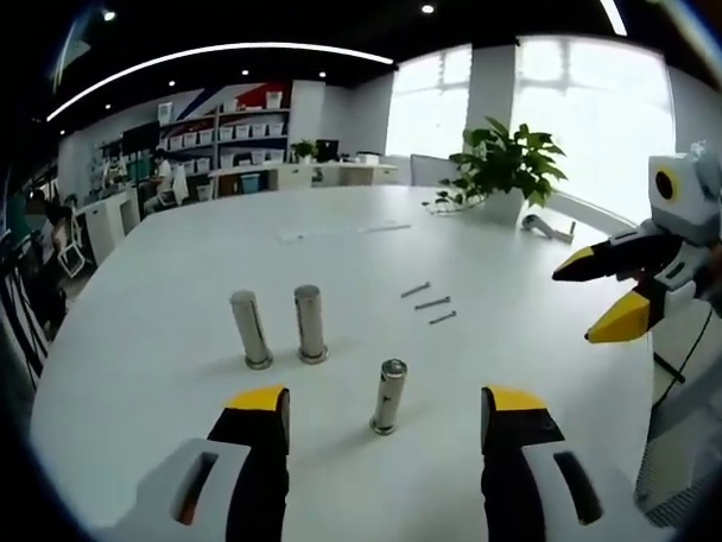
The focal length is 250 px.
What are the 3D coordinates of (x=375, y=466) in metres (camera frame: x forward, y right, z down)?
(0.120, 0.007, 0.119)

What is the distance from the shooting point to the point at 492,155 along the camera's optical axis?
2.205 feet

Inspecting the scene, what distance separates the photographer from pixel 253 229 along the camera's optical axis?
0.504 meters

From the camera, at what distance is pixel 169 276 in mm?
308

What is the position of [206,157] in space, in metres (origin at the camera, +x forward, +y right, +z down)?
(3.847, -3.034, -2.201)

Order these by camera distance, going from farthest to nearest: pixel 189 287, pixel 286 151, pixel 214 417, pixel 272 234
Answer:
pixel 286 151
pixel 272 234
pixel 189 287
pixel 214 417

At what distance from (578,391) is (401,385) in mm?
195

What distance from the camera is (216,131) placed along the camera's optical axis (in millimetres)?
3683

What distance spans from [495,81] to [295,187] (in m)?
2.655

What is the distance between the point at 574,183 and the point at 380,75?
4193 millimetres

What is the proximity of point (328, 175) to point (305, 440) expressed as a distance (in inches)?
179.00

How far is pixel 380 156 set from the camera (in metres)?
4.121

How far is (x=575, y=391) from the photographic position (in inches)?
5.99

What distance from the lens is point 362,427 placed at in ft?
0.480

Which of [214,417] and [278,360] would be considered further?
[278,360]

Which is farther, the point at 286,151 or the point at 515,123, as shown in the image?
the point at 286,151

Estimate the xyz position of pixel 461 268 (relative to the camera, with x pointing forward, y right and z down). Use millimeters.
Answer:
(381, 160, -6)

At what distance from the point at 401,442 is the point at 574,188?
8.718 feet

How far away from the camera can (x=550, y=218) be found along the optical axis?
1069 mm

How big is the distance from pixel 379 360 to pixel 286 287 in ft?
0.517

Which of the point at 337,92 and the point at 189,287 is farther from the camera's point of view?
the point at 337,92

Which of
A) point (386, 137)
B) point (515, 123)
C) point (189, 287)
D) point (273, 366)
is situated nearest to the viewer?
point (273, 366)

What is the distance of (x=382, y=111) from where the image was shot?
4.096 metres
